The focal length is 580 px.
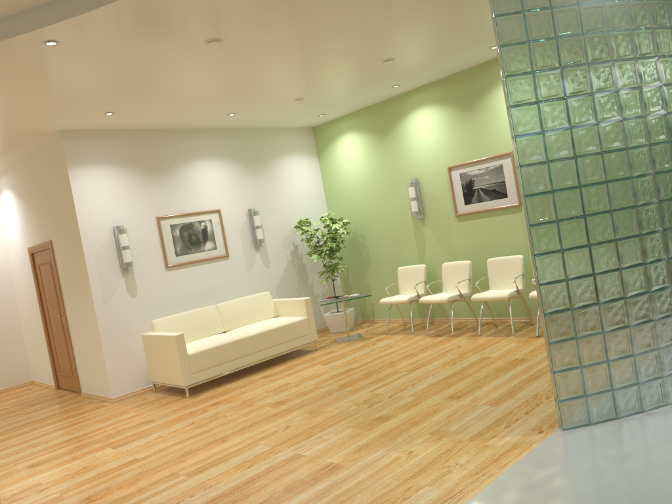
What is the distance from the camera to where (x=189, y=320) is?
24.6 feet

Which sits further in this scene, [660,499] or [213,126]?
[213,126]

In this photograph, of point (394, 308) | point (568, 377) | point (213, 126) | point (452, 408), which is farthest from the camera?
point (394, 308)

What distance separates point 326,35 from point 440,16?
1.06 metres

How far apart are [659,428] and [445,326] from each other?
4429 millimetres

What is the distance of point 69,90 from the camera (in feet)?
18.2

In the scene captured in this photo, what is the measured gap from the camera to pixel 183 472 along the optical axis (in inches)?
173

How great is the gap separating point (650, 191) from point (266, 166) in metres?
6.04

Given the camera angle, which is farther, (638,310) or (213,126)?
(213,126)

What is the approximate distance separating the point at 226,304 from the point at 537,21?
545cm

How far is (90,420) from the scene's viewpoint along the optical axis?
643 centimetres

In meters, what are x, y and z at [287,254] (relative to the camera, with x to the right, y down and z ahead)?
(-0.76, 0.04, 9.16)

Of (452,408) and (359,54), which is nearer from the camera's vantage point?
(452,408)

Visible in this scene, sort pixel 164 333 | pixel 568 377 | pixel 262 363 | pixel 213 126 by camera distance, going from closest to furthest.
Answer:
pixel 568 377 → pixel 164 333 → pixel 262 363 → pixel 213 126

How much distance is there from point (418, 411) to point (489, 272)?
3.17 meters

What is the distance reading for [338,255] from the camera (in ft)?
32.2

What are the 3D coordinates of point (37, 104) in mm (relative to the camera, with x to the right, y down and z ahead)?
(-2975, -1473, 5792)

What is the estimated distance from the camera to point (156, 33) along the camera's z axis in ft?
14.8

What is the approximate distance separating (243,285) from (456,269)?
3068 millimetres

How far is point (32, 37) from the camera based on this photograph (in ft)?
13.7

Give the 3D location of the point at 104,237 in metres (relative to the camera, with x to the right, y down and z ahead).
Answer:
(-2.87, -0.18, 7.20)

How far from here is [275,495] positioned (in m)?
3.72

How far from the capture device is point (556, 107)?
12.7ft
